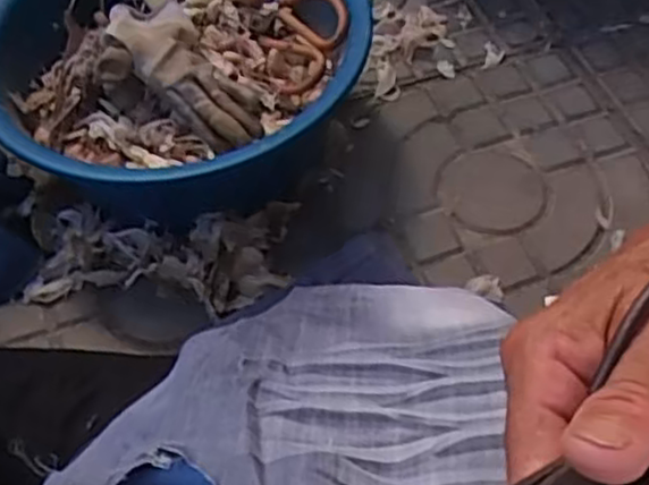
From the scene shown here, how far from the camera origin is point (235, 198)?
27.75 inches

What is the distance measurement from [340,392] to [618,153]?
47.9 cm

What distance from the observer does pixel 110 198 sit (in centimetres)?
68.8

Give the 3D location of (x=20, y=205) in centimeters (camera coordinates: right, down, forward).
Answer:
(-26.1, -3.2, 68.4)

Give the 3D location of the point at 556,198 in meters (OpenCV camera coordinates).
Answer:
(0.202, -0.038, 0.708)

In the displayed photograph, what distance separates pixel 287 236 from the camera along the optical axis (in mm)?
704

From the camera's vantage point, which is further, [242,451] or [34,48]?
[34,48]

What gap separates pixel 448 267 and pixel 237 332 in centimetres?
33.9

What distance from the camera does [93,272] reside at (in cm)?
68.6

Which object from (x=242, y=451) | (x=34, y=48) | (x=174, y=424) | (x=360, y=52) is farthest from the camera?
(x=34, y=48)

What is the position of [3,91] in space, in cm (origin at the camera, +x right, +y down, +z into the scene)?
(-27.1, -12.8, 67.2)

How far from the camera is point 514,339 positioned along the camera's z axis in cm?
25.0

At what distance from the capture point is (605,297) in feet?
0.794

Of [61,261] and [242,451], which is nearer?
[242,451]

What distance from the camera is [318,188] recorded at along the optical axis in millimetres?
732

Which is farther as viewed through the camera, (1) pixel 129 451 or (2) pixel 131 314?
(2) pixel 131 314

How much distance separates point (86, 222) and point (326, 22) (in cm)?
28.3

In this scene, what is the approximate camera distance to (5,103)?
0.666 metres

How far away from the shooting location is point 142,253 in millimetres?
678

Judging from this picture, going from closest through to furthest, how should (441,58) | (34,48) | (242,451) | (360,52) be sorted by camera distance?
(242,451) < (360,52) < (34,48) < (441,58)

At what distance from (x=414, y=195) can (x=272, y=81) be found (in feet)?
0.534

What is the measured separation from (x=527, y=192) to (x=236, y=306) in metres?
0.275

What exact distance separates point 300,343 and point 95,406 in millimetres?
143
